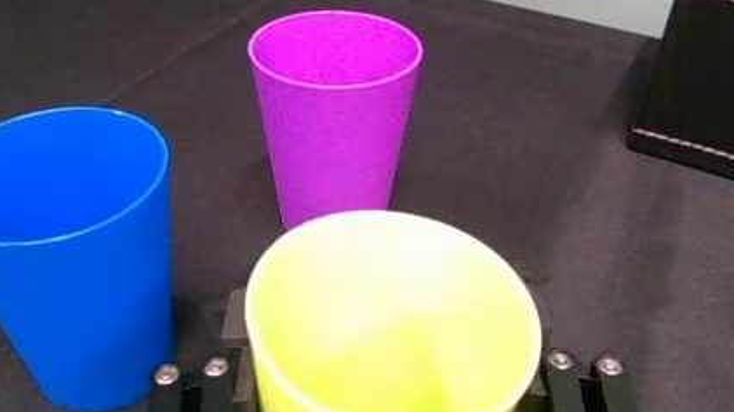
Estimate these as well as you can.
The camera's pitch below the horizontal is 39 deg.
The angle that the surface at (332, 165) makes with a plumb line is 7 deg.
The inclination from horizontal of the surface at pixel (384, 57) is 80 deg.
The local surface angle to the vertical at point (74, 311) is 7 deg.
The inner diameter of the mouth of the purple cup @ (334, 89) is 59 mm.
